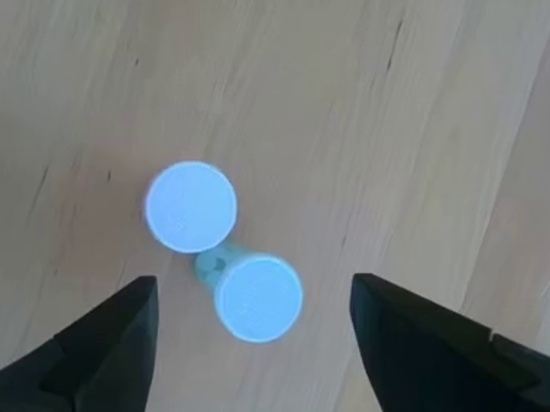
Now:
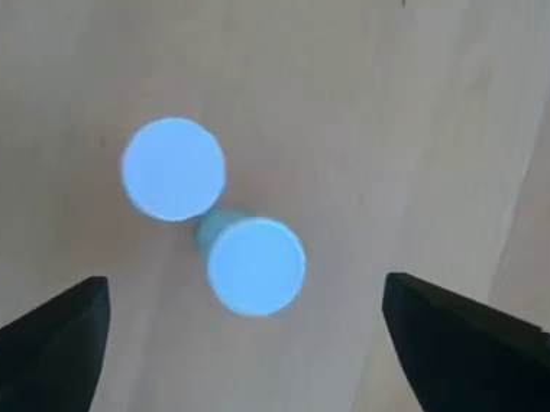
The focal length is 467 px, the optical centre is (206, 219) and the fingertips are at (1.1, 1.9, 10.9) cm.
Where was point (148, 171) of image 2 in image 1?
[170, 207]
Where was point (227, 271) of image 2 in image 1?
[234, 301]
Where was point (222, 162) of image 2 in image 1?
[234, 204]
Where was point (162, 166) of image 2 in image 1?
[182, 204]
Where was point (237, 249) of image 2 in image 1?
[245, 282]
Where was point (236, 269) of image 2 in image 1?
[242, 301]
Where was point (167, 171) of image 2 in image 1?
[186, 208]
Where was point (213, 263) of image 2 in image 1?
[221, 294]
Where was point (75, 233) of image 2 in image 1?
[78, 256]
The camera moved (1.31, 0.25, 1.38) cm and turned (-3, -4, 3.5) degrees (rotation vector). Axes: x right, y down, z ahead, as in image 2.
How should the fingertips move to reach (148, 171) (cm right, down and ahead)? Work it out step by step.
Same point in image 1: (170, 207)
Lens distortion: small
Corrected for the turn = (170, 207) rotated by (3, 4, -3.5) degrees = (201, 184)
Parallax in x = 201 - 148 = 53 px
Pixels from centre = 201 - 206 = -5 px
Depth = (focal length × move right - pixels from centre × move ahead) / parallax = (467 × 1.31 - (-5) × 1.38) / 53 = (611.77 - (-6.9)) / 53 = 618.67 / 53 = 11.7 cm
Right of the camera = (x - centre x) × depth / focal length = (148 - 206) × 11.7 / 467 = -1.5 cm
Down from the camera = (y - centre y) × depth / focal length = (171 - 219) × 11.7 / 467 = -1.2 cm
From the fingertips = (right, down, depth) - fingertips = (-1.5, -1.2, 11.7) - (1.1, 1.9, 10.9) = (-2.6, -3.1, 0.8) cm
Would the fingertips close on that exact spot? no
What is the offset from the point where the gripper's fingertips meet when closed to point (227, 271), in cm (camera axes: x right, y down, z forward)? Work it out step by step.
Same point in image 1: (234, 301)
Lens distortion: small
Corrected for the turn = (234, 301) rotated by (3, 4, -3.5) degrees = (271, 274)
Parallax in x = 271 - 227 = 44 px
Pixels from centre = 271 - 206 = 65 px
Depth = (focal length × move right - pixels from centre × move ahead) / parallax = (467 × 1.31 - 65 × 1.38) / 44 = (611.77 - 89.7) / 44 = 522.07 / 44 = 11.9 cm
Right of the camera = (x - centre x) × depth / focal length = (227 - 206) × 11.9 / 467 = 0.5 cm
Down from the camera = (y - centre y) × depth / focal length = (271 - 219) × 11.9 / 467 = 1.3 cm
From the fingertips = (right, down, depth) - fingertips = (0.5, 1.3, 11.9) - (1.1, 1.9, 10.9) = (-0.6, -0.6, 1.0) cm
Would the fingertips close on that exact spot? maybe
